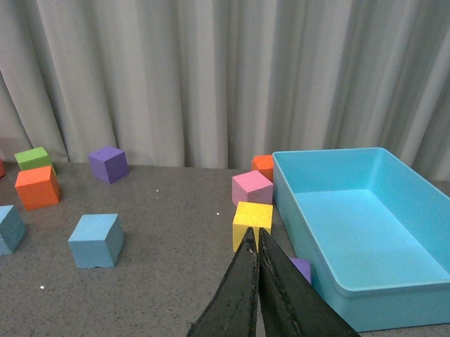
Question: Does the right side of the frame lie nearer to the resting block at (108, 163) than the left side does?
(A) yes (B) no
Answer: (B) no

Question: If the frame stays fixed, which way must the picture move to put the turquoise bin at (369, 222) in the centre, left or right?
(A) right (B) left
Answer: (B) left

